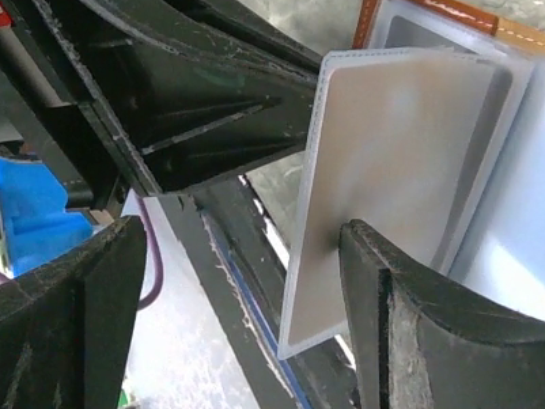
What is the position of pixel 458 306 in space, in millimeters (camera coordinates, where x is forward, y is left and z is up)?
(82, -28, -15)

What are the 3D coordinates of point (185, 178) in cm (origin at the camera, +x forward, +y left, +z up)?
(19.2, 3.1, 0.9)

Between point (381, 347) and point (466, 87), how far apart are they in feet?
0.266

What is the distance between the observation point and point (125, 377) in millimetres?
753

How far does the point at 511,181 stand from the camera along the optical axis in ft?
0.518

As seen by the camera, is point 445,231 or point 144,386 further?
point 144,386

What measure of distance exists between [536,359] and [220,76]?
136 mm

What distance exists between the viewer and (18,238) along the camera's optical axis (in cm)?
68.0

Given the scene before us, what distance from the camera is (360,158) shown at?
13.6 centimetres

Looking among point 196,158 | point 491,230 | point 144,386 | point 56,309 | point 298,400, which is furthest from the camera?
point 144,386

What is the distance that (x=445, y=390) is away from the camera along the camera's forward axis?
0.213 feet

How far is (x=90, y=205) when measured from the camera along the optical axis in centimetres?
17.7

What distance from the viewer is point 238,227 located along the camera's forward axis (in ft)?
1.088

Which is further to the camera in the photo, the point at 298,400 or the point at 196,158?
the point at 298,400

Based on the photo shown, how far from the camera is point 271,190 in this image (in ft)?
0.943

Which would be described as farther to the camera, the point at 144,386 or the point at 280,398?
the point at 144,386

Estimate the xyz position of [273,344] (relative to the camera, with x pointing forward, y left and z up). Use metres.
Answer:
(0.313, -0.001, -0.079)

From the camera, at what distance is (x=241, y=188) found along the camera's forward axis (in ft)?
1.042

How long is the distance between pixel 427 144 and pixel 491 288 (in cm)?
5.7

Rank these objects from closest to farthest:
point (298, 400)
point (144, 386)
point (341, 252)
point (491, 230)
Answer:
point (341, 252) → point (491, 230) → point (298, 400) → point (144, 386)

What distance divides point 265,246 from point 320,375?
0.242ft

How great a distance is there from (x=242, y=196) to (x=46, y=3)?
19.7 cm

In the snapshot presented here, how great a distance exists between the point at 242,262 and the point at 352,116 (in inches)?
8.50
